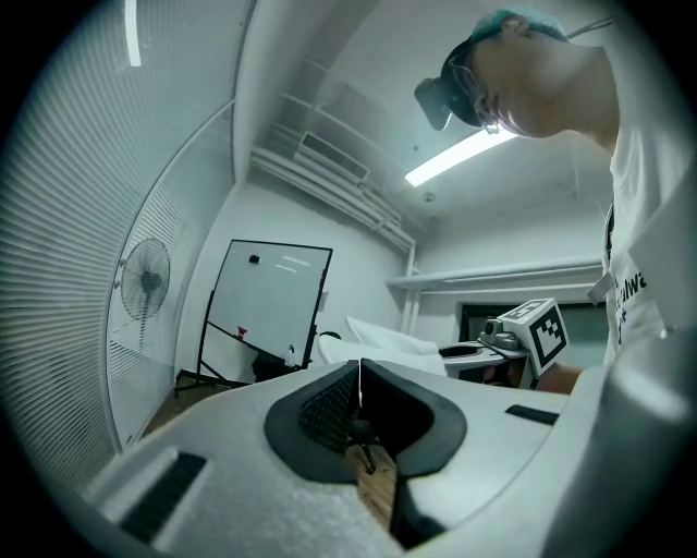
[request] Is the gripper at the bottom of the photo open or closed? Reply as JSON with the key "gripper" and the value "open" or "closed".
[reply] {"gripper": "closed"}
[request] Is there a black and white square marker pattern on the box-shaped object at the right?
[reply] Yes, it has a black and white square marker pattern on it.
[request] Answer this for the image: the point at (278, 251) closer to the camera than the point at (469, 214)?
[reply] yes
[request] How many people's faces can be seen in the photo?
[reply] Just one
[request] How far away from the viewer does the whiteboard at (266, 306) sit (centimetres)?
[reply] 120 centimeters
